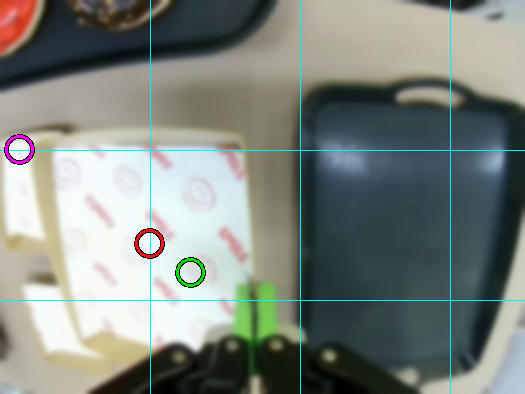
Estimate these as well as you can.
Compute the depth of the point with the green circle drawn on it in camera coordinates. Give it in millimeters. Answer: The camera is separated from the point with the green circle drawn on it by 171mm.
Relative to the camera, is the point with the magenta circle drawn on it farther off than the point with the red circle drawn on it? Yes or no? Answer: yes
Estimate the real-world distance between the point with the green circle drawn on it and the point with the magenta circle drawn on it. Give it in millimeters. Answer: Measured point to point, the point with the green circle drawn on it and the point with the magenta circle drawn on it are 342mm apart.
